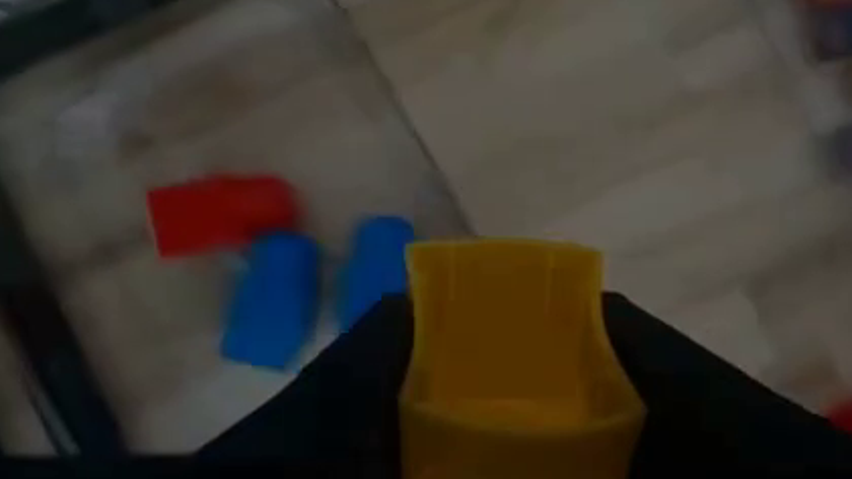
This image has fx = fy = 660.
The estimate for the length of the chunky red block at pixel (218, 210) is 0.063 m.
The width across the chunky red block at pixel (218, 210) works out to 0.030 m.
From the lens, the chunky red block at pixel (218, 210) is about 0.286 m away.
